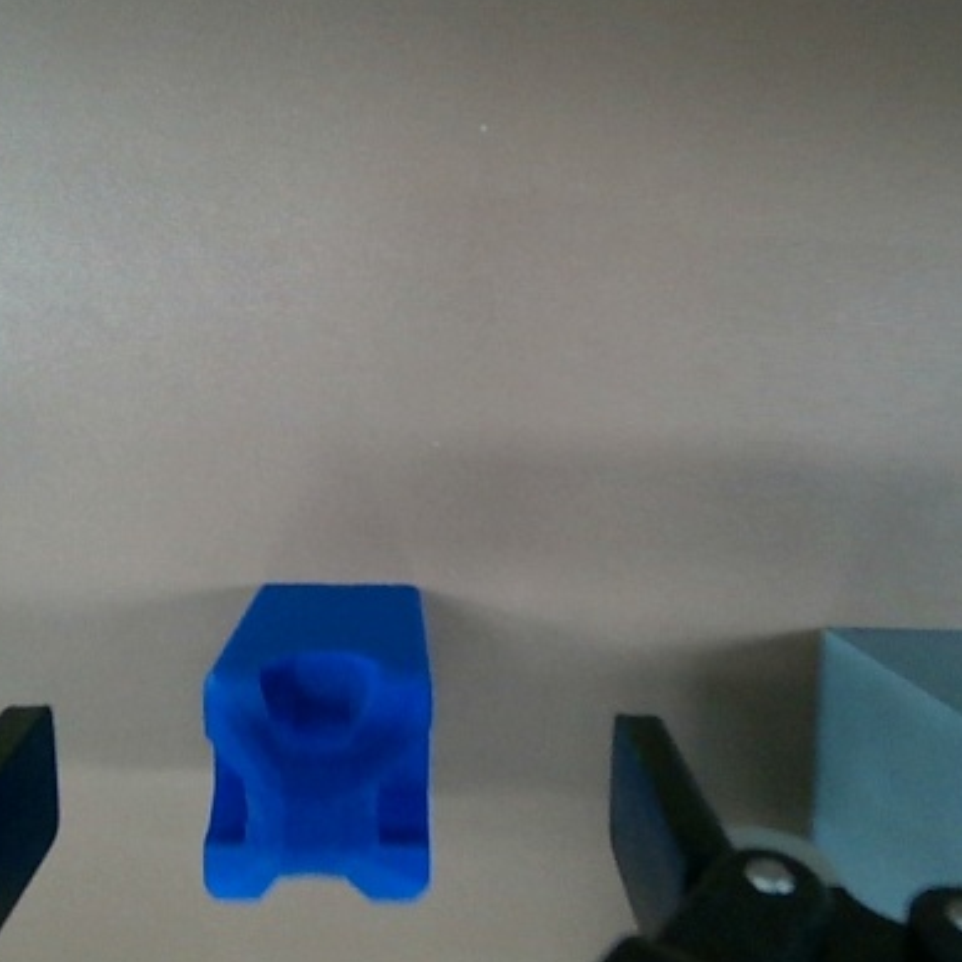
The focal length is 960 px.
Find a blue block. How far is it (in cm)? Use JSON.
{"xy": [318, 685], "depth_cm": 19.5}
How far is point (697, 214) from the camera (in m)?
0.267
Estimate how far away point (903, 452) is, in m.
0.270
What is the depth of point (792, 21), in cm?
26.7
